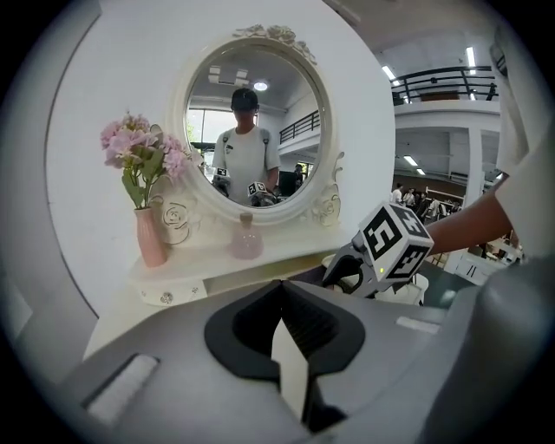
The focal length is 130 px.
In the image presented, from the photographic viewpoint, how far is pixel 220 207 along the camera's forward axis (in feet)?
1.045

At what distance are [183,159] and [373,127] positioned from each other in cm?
85.7

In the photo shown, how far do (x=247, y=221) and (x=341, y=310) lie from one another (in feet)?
0.880

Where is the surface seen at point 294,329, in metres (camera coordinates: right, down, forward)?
(0.012, 0.087, 0.085)

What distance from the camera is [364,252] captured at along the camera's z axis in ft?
0.604

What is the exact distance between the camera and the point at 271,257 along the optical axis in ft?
1.059

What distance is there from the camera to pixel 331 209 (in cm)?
49.1

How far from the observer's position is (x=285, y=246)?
0.380 metres

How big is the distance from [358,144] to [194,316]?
720mm

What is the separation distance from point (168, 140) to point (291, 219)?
0.384 m

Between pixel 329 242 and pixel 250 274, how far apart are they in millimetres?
278

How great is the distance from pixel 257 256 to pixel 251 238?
0.049 meters

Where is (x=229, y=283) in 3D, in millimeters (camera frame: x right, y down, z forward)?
(-138, 174, 328)

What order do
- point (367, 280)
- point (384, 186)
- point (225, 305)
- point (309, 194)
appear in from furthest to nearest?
point (384, 186) → point (309, 194) → point (367, 280) → point (225, 305)

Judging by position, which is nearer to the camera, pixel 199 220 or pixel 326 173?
pixel 199 220

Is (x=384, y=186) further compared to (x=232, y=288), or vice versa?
(x=384, y=186)

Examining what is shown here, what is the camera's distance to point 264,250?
35.3cm

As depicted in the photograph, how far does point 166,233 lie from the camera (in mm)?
272

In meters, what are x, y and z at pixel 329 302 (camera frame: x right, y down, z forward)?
(0.031, 0.050, 0.070)

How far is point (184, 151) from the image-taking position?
171 mm

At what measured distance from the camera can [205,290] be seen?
10.12 inches

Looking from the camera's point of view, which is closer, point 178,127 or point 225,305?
point 225,305

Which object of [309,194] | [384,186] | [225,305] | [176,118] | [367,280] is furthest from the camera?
[384,186]
